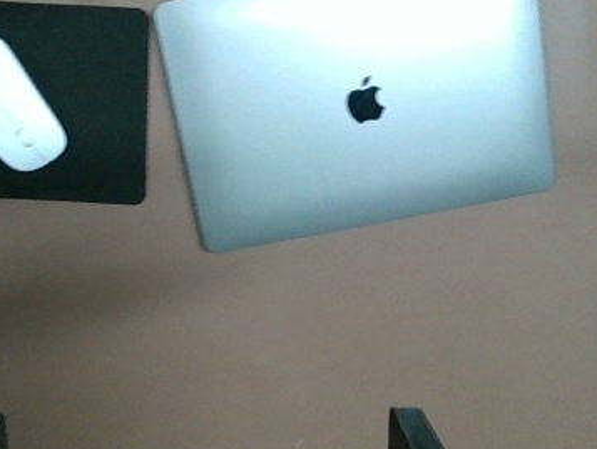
**Question:** so is the dark apple logo at (365, 109) left of the tool tip or what
**Answer:** nope

**Question:** Before grasping, in my camera's picture, do I need to go up or down to point straight at the dark apple logo at (365, 109)?
**Answer:** up

**Question:** what depth is the dark apple logo at (365, 109) at
[centimeters] A rough figure will do.
**Answer:** 53 cm

